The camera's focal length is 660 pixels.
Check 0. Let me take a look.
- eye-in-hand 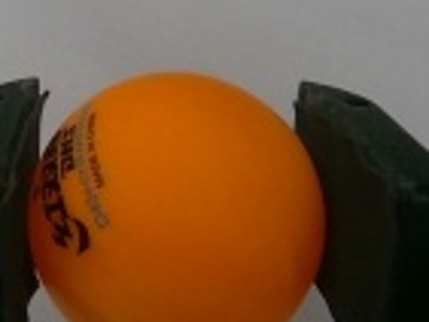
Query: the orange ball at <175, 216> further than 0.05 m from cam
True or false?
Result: true
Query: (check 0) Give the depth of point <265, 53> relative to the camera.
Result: ~0.176 m
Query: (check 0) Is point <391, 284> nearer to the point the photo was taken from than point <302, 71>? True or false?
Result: true
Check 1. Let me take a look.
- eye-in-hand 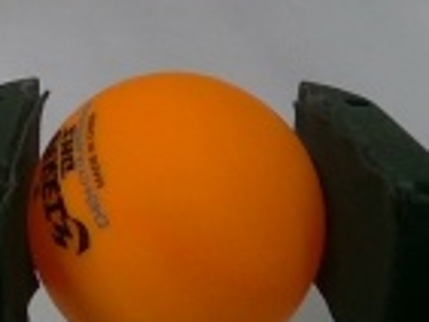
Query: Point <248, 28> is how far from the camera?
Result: ~0.206 m
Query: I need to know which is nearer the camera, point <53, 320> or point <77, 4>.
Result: point <53, 320>
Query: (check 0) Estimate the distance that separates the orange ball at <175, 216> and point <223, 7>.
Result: ~0.120 m
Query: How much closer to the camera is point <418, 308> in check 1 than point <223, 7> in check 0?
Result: 0.103 m
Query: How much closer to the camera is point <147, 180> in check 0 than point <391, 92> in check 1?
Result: 0.125 m
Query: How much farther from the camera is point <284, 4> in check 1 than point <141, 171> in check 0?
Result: 0.138 m
